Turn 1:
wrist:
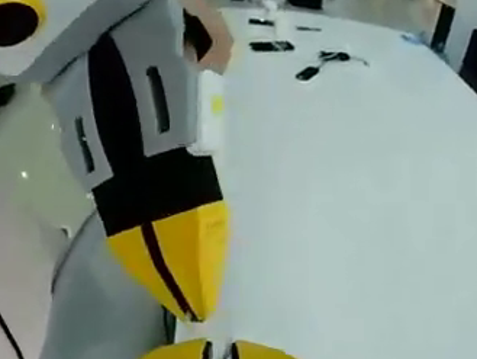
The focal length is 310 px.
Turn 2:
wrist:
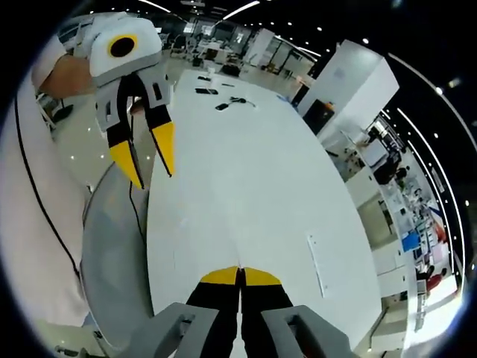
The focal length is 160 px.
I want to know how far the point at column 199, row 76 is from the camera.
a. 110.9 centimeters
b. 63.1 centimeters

a.

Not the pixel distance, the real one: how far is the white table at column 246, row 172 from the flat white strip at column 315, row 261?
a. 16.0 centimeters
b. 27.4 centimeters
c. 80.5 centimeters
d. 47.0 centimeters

d.

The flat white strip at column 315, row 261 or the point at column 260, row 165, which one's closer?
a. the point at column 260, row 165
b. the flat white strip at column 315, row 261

b.

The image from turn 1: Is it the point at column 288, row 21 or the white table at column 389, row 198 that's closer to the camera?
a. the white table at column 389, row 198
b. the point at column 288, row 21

a.

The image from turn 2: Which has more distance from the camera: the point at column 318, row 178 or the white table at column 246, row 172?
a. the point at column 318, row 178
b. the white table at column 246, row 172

a.

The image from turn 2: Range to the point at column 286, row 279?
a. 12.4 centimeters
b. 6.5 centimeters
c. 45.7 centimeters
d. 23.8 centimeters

c.

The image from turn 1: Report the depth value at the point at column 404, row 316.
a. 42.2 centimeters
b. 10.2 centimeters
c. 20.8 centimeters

a.

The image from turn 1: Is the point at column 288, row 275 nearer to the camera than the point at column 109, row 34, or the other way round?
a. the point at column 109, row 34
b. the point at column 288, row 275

a.

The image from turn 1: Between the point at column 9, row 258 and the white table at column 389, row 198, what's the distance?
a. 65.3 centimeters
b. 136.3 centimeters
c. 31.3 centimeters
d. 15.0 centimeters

a.

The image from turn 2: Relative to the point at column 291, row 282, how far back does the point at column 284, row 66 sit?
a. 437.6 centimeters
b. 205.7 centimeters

a.

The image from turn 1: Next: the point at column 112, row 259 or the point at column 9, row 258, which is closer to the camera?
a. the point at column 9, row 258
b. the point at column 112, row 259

a.

